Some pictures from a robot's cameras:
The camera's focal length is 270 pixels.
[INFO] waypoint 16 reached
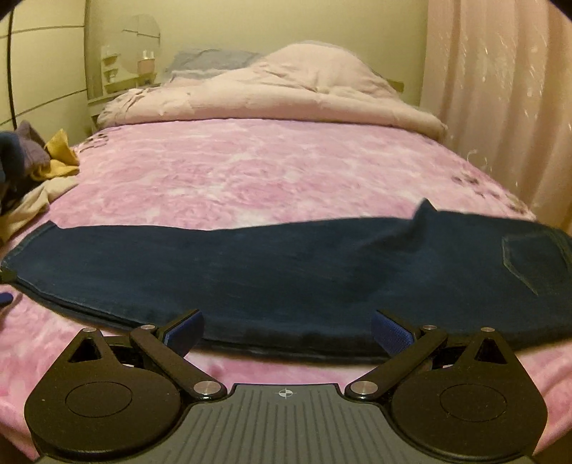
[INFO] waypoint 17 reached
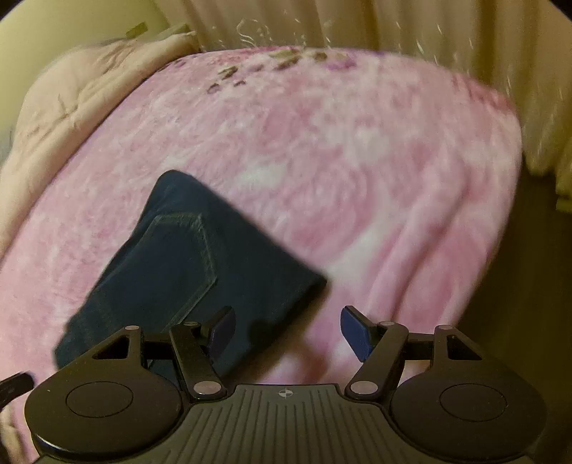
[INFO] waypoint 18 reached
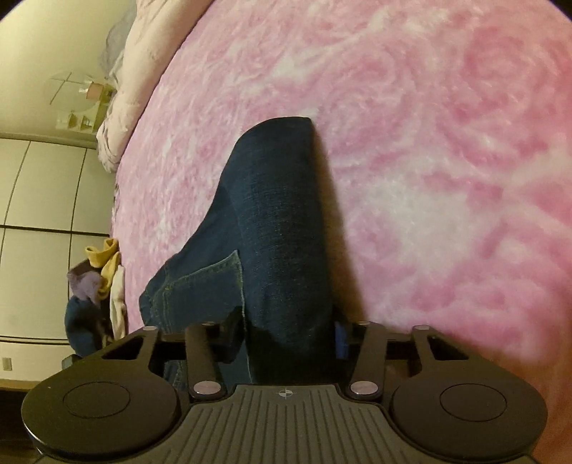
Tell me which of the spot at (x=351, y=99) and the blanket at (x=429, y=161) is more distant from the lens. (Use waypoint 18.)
The spot at (x=351, y=99)
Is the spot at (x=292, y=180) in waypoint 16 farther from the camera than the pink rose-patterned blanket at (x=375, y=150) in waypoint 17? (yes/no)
Yes
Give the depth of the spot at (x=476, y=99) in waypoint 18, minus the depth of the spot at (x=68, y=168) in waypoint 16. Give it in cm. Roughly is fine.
-39 cm
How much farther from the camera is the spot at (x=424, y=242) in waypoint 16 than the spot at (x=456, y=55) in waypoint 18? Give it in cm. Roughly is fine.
19 cm
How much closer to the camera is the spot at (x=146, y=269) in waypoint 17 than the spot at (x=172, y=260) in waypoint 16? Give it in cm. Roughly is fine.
3 cm
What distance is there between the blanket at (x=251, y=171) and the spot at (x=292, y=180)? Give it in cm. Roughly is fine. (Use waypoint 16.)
Around 9 cm
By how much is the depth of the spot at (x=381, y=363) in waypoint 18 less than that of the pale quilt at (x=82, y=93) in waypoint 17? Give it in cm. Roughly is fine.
69 cm
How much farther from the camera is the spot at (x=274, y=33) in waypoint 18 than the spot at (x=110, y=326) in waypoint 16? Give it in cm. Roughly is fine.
6 cm
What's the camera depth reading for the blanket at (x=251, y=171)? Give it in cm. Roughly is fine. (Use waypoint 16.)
Around 51 cm
